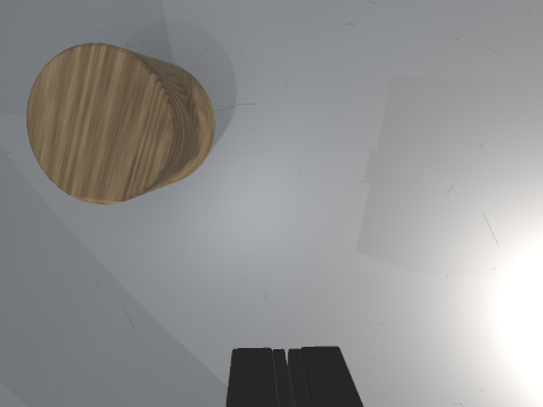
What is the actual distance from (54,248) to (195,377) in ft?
0.35

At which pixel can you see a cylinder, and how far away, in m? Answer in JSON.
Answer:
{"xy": [117, 123], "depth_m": 0.175}

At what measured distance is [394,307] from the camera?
0.770 feet

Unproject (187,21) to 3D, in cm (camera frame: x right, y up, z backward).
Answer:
(-4.1, 8.8, -22.5)

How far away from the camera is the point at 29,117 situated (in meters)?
0.18

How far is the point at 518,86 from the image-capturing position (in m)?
0.21

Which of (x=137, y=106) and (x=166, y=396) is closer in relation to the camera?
(x=137, y=106)

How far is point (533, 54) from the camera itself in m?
0.21

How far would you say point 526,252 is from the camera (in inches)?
8.70

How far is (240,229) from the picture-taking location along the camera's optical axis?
23.9 cm

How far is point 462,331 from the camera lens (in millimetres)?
232

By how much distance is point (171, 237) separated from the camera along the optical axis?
0.807ft

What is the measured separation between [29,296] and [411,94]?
0.770 feet

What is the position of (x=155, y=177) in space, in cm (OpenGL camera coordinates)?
(-4.4, 1.0, -17.7)

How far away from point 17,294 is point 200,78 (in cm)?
16.6

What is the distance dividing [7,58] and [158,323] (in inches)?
6.45
